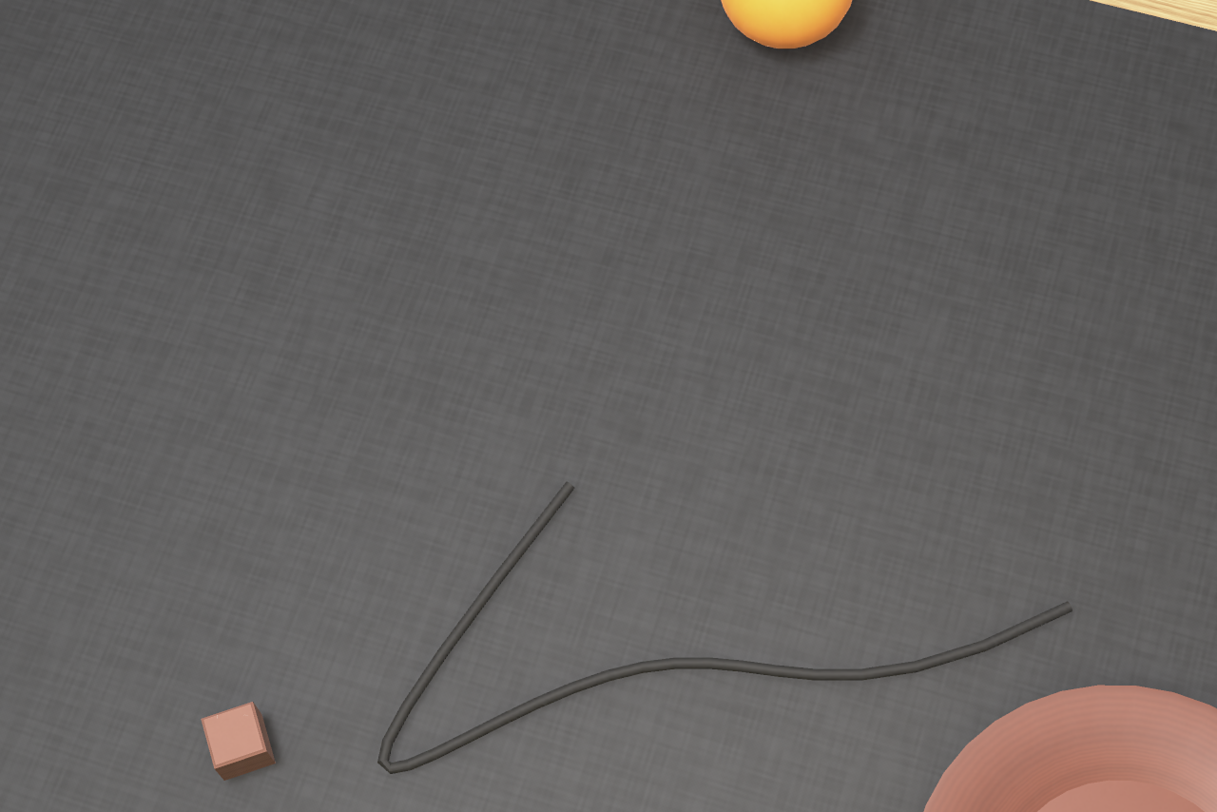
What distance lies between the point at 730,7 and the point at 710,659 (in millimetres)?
381

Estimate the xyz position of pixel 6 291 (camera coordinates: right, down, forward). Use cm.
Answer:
(-34.5, -6.6, 123.2)

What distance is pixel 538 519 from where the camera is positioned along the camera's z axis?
1.158 metres

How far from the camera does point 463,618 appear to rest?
3.731 ft

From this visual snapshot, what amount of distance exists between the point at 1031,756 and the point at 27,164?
66.4 cm

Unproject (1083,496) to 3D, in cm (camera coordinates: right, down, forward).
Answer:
(25.5, 4.9, 115.7)

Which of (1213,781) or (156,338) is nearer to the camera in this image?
(1213,781)

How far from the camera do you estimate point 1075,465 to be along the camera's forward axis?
3.819 feet

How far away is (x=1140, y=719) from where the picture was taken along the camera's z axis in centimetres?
109.4

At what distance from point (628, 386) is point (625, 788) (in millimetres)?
226

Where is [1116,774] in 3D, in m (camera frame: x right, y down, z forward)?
(0.258, 0.187, 1.091)

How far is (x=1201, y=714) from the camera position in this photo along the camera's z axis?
109.2 centimetres

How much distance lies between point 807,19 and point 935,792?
44.2cm

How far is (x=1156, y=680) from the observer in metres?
1.115

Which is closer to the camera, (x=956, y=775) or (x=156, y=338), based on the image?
(x=956, y=775)

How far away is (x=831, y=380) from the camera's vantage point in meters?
1.190

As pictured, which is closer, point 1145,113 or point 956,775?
point 956,775

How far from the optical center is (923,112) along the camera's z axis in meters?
1.256

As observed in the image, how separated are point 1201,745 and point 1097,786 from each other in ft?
0.184

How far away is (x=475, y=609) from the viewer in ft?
3.737

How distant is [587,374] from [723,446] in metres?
0.087
